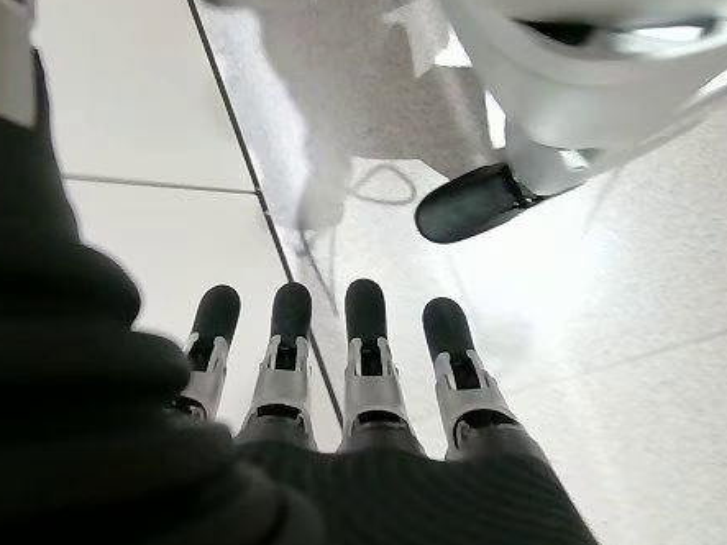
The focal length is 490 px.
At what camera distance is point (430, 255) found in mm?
499

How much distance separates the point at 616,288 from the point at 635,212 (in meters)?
0.072

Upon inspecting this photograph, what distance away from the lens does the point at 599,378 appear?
48.7 cm

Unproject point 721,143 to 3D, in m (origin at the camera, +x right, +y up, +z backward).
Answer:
(0.317, 0.117, -0.464)

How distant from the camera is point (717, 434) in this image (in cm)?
47.9

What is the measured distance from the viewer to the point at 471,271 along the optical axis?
1.635 ft

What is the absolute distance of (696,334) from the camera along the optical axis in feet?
1.564

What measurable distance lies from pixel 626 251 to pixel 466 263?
0.460 ft

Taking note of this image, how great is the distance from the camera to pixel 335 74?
0.482 meters

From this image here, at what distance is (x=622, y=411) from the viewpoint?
48.6 cm

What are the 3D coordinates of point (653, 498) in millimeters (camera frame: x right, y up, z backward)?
(259, -202, -488)

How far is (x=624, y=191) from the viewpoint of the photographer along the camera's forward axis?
0.479 meters

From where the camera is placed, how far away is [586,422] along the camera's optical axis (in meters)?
0.491

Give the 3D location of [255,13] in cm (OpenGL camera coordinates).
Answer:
(-11.4, 27.5, -48.4)
